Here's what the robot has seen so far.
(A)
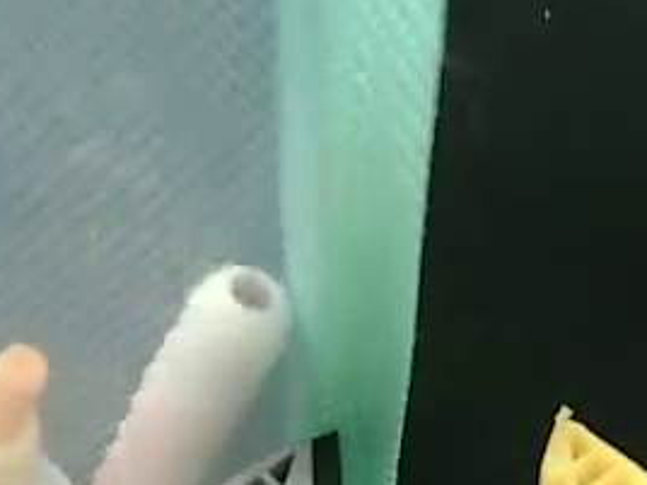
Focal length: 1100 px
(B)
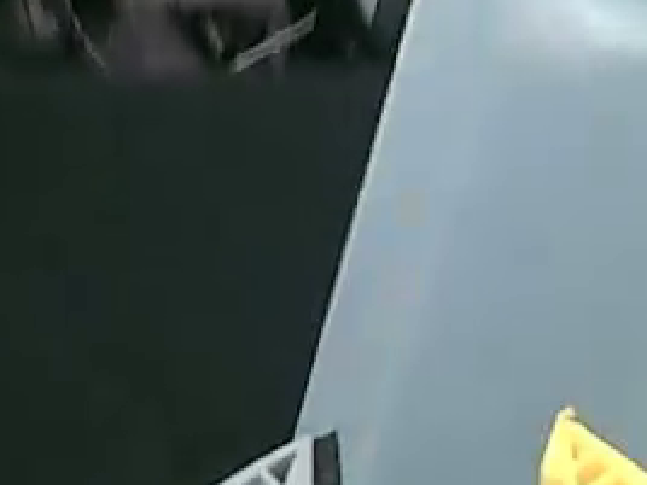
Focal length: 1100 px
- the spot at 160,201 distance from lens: 38.0 centimetres
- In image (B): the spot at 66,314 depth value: 33.7 centimetres
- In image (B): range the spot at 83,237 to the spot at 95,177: 3.0 centimetres
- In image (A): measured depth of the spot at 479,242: 34.1 centimetres
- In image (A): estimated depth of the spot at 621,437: 29.6 centimetres
